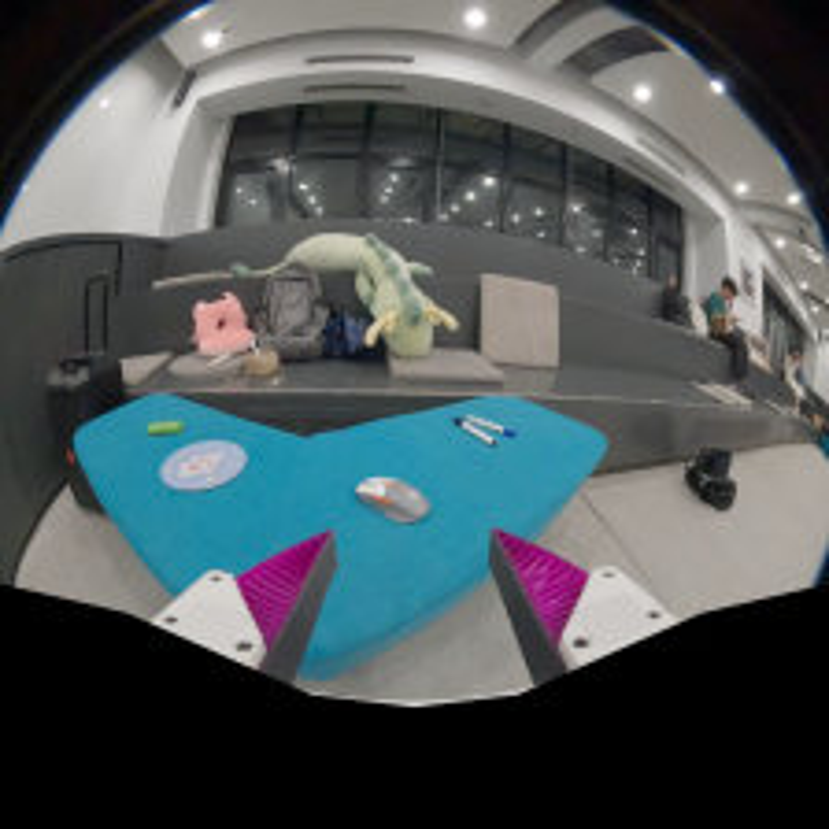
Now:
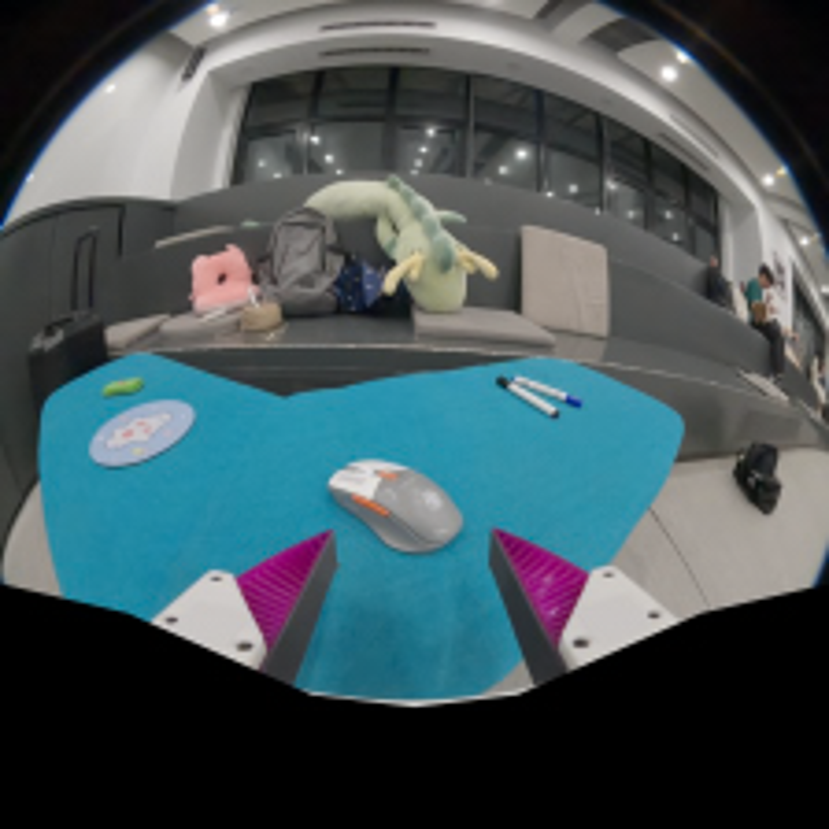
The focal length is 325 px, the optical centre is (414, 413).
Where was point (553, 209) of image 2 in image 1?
[512, 249]
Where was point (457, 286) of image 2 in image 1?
[424, 336]
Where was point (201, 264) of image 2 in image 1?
[202, 310]
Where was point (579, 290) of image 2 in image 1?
[531, 329]
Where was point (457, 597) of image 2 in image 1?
[430, 544]
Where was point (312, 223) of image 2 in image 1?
[301, 278]
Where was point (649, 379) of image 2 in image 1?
[588, 405]
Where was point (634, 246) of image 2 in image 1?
[590, 276]
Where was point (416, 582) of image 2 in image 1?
[409, 538]
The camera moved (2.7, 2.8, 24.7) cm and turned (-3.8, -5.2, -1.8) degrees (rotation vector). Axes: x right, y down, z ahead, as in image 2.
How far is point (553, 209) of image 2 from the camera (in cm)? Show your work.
Match in image 1: (512, 249)
Lens distortion: too large to triangulate
Depth by eye ≈ 163.6 cm
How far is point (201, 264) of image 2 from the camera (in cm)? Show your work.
Match in image 1: (202, 310)
Lens distortion: too large to triangulate
Depth by eye ≈ 102.0 cm
